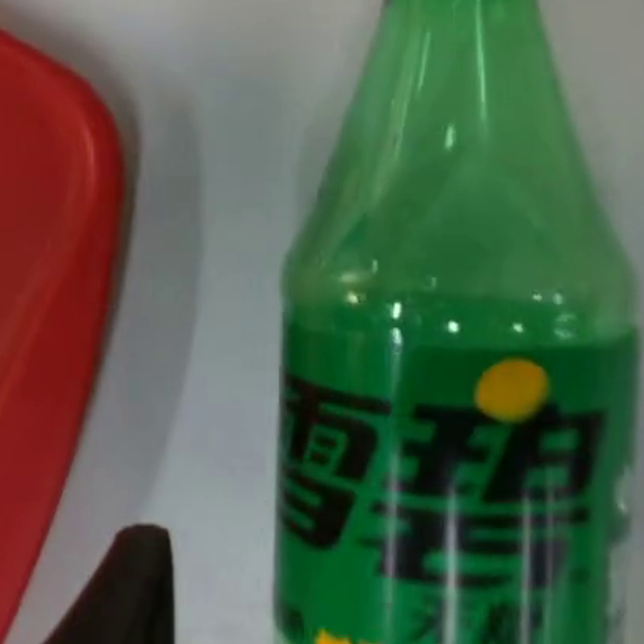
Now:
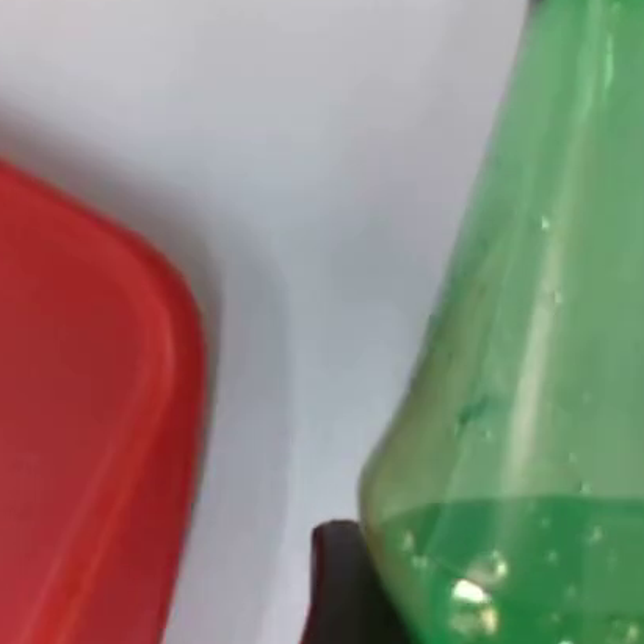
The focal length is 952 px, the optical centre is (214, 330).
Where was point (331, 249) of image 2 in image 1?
[236, 79]
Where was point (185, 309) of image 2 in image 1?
[105, 128]
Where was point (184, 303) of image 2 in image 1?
[103, 123]
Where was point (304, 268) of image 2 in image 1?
[213, 96]
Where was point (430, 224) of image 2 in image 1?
[323, 55]
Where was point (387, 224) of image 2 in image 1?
[286, 55]
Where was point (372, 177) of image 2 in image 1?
[272, 11]
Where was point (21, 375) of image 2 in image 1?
out of view
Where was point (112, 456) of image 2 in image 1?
[41, 269]
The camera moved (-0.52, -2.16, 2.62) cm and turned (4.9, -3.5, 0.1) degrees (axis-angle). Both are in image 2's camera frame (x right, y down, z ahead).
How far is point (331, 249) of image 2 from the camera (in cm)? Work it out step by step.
Same point in image 1: (236, 79)
Lens distortion: small
With the camera's turn undone = (236, 79) rotated by (-4.9, 3.5, -0.1) degrees = (293, 164)
Parallax in y = 164 - 249 = -85 px
Pixels from centre = 164 - 330 = -166 px
Depth = (focal length * move down - pixels from centre * move ahead) / parallax = (952 * (-2.16) - (-166) * 2.62) / (-85) = (-2056.32 - (-434.92)) / (-85) = -1621.4 / (-85) = 19.1 cm
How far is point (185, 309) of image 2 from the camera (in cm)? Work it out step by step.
Same point in image 1: (105, 128)
Lens distortion: small
With the camera's turn undone = (105, 128) rotated by (-4.9, 3.5, -0.1) degrees = (164, 213)
Parallax in y = 213 - 309 = -96 px
Pixels from centre = 213 - 330 = -117 px
Depth = (focal length * move down - pixels from centre * move ahead) / parallax = (952 * (-2.16) - (-117) * 2.62) / (-96) = (-2056.32 - (-306.54)) / (-96) = -1749.78 / (-96) = 18.2 cm
